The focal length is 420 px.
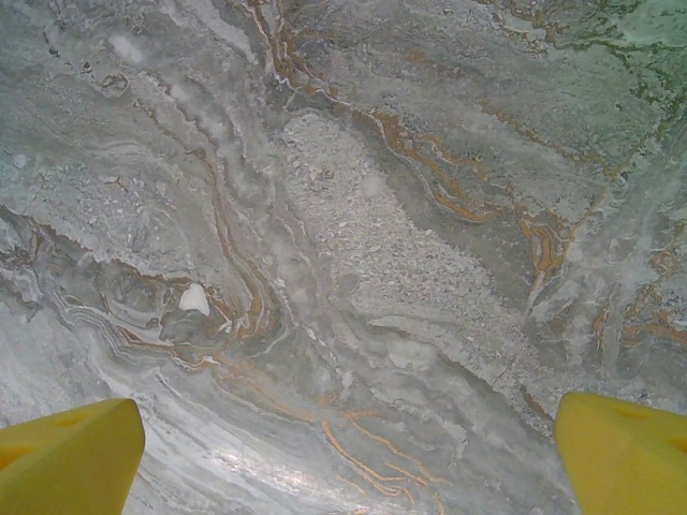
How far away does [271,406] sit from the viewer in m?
0.236

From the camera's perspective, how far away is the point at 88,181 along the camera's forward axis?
11.14 inches

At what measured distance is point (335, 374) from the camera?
8.96 inches

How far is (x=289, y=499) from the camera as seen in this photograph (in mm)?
230

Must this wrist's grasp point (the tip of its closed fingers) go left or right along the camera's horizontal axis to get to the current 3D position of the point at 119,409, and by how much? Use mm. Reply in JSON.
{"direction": "left", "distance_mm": 48}

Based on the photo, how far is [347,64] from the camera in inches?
9.39

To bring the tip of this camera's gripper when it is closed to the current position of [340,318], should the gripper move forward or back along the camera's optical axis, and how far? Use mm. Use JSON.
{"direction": "forward", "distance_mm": 136}

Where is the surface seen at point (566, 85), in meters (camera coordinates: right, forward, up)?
(0.110, 0.206, 0.086)

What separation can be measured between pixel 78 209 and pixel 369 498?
0.259 meters

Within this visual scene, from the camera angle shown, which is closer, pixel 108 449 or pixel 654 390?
pixel 108 449

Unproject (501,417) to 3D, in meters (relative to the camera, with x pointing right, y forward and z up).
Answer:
(0.077, 0.204, -0.078)

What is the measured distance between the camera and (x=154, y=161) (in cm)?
27.0

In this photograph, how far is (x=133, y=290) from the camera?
0.267m

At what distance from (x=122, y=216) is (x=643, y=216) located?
0.970 ft

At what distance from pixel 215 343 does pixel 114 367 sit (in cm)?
7.6

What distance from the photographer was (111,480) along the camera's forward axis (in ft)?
0.273

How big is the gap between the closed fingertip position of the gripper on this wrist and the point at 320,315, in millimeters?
140

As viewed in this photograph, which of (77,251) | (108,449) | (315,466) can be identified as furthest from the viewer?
(77,251)

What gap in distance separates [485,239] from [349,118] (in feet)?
0.330

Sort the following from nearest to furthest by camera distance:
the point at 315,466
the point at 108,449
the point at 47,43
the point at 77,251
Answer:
the point at 108,449 < the point at 315,466 < the point at 77,251 < the point at 47,43

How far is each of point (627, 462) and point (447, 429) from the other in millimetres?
147

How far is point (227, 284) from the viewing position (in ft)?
0.817

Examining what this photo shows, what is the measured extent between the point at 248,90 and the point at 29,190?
18.0cm

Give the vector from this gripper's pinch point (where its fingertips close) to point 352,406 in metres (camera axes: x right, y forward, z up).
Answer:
(0.003, 0.131, -0.044)

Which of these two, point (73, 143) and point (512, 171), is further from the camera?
point (73, 143)

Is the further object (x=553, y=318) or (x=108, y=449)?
(x=553, y=318)

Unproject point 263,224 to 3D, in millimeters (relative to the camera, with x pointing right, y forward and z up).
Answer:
(-48, 246, 19)
